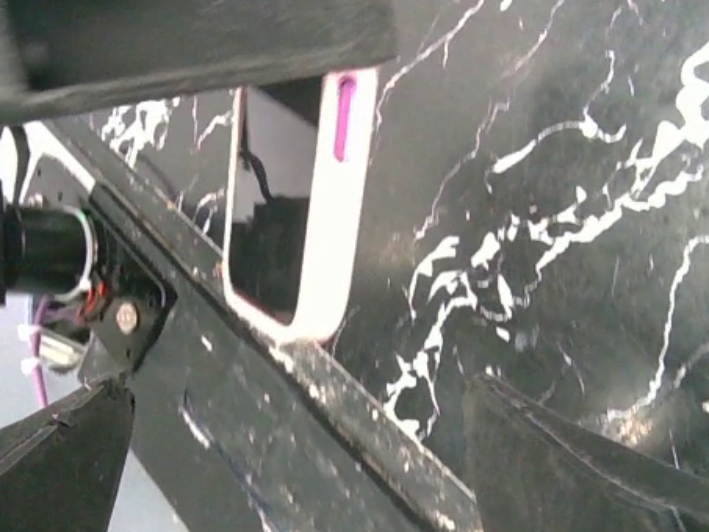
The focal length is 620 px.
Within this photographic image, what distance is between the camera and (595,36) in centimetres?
24.7

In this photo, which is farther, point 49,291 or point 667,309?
point 49,291

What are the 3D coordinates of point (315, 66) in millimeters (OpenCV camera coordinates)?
(-8, -39, 122)

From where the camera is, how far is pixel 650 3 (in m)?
0.24

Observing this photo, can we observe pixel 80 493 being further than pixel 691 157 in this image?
No

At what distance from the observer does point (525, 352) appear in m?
0.25

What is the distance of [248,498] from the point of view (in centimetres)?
33.1

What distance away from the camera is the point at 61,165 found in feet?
1.52

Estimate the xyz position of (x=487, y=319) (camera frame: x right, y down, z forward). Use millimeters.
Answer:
(55, 23, 262)

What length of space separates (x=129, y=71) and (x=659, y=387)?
0.20 m

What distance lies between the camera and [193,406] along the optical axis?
0.36 meters

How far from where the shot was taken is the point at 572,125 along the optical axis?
0.25m

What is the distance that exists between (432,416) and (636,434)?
3.21 inches

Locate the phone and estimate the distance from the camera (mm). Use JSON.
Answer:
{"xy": [271, 224], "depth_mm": 156}

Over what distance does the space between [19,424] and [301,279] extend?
6.5 centimetres

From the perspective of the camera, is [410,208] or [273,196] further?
[410,208]

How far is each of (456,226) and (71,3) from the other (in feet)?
0.65

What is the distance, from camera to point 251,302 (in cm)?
16.4
